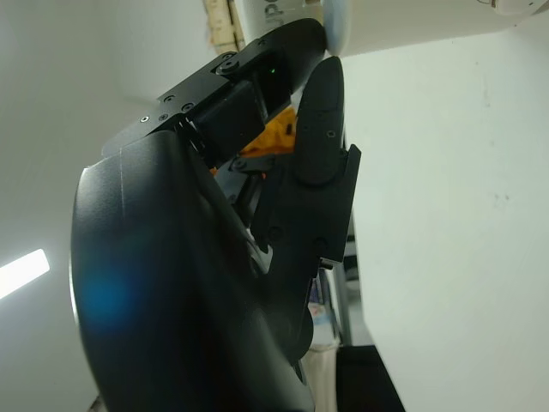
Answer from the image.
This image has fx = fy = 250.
What's the camera's distance to point x=414, y=210? Report lengths in meters. 0.36 m
What's the camera's distance to point x=33, y=364? Report lengths in meters. 2.22 m
What's the camera's distance to point x=68, y=46? Report lengths in meters. 2.54 m
What's the camera's distance to point x=414, y=21? Report lengths in meters. 0.14 m
What's the camera's distance to point x=83, y=87? Report lengths in meters. 2.69 m
What's the camera's distance to point x=527, y=244? Report lengths in meters. 0.19 m
how far away is point x=19, y=325 from the camera in this shot
Report lengths in meters. 2.14 m
How far does point x=68, y=46 sit from point x=19, y=325? Report lengths in meters. 2.68 m
